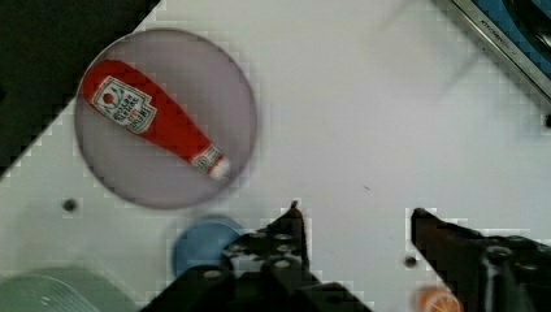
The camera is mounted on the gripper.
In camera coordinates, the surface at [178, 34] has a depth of 48.2cm.
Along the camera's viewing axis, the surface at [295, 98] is 48.8cm out.
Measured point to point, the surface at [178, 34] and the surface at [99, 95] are 11.7cm apart.
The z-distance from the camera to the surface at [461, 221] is 48.6cm.
